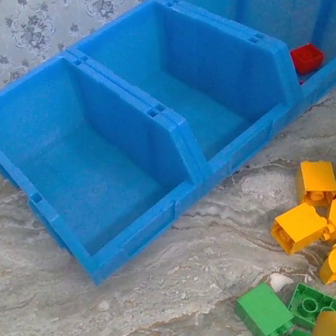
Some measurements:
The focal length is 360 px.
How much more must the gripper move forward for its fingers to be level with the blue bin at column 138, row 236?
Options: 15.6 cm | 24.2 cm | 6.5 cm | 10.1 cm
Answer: 24.2 cm
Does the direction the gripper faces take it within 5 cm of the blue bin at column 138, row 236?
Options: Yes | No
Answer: No
